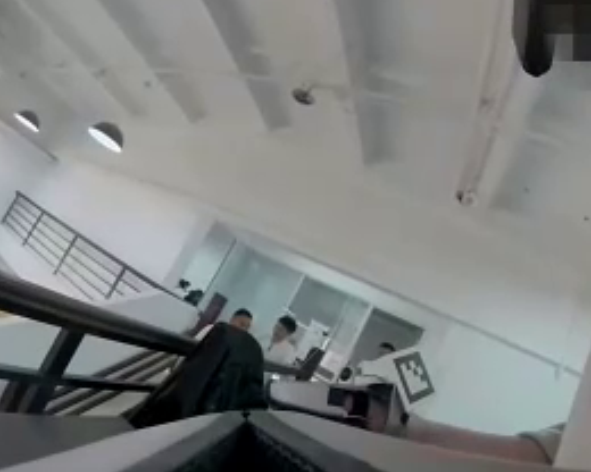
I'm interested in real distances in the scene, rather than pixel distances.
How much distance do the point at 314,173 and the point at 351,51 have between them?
1.325 meters

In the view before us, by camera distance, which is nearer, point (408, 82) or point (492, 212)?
point (408, 82)

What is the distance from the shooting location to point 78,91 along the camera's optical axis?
364.6cm

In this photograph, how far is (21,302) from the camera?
451 millimetres

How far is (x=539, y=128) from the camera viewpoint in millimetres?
1761

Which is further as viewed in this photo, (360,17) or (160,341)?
(360,17)

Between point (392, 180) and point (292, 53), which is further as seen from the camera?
point (392, 180)

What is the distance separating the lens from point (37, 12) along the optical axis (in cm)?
242.9

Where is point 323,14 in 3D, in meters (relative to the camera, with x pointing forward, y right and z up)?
(1.882, 0.197, 1.323)

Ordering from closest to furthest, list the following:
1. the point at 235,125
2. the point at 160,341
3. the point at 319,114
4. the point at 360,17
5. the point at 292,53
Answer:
the point at 160,341
the point at 360,17
the point at 292,53
the point at 319,114
the point at 235,125

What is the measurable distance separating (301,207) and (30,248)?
3610 millimetres

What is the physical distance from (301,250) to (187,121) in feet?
6.493

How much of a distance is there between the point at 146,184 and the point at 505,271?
356.7 centimetres

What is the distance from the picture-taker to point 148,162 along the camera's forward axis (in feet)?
12.328

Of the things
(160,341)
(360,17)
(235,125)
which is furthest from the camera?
(235,125)

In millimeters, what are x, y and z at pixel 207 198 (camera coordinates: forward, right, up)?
(3363, -871, 381)

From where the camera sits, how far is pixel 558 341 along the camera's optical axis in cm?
207.6

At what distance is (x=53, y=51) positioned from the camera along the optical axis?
9.775 ft

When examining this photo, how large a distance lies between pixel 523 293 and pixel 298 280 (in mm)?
2290

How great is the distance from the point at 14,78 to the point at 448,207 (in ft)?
17.250

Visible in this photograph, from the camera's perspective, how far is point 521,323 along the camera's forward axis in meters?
2.209

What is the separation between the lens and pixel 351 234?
9.323 feet

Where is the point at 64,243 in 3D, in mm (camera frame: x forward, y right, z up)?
(3606, -2768, -86)
